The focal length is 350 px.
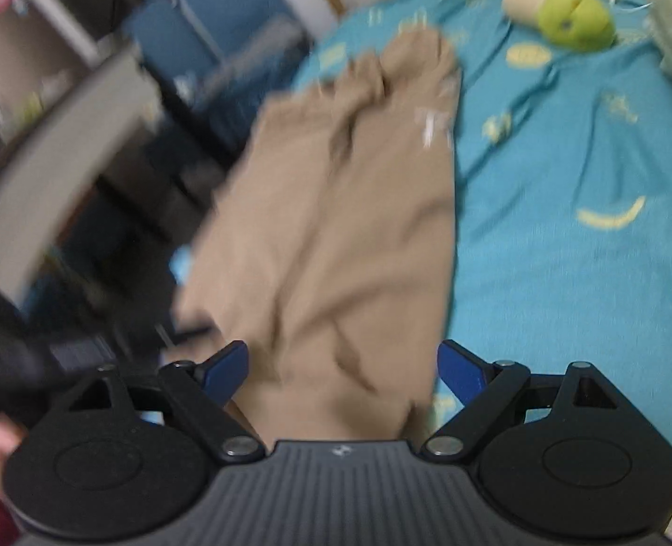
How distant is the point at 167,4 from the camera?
41.26 inches

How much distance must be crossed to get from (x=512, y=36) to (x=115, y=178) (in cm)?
172.0

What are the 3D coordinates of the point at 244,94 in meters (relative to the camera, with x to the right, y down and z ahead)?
(-0.306, -0.586, 1.024)

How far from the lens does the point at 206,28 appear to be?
1.145 meters

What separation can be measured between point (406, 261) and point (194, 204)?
1.511 meters

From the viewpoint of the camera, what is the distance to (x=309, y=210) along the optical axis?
0.376m

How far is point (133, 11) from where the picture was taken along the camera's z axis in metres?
1.174

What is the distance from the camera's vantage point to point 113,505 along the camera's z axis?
0.117 feet

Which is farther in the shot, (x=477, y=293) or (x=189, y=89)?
(x=189, y=89)

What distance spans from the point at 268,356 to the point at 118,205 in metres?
1.449

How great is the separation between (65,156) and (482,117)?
765 millimetres

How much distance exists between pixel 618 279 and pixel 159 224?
193.2 centimetres

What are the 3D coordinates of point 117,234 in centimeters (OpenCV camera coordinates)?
(-105.0, -17.9, 144.2)

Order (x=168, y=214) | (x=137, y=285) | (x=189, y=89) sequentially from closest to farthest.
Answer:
(x=189, y=89)
(x=137, y=285)
(x=168, y=214)

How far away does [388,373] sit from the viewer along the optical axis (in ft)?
0.749

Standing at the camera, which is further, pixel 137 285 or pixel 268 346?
pixel 137 285

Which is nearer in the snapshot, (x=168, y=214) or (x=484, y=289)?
(x=484, y=289)

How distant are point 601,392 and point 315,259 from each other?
0.255 meters

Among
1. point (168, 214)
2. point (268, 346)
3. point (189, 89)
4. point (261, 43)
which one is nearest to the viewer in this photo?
point (268, 346)

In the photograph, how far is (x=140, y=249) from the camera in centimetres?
168.5

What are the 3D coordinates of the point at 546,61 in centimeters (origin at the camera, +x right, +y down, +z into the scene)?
(28.4, -28.5, 34.5)

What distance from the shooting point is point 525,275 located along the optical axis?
0.221m

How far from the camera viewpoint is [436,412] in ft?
0.691
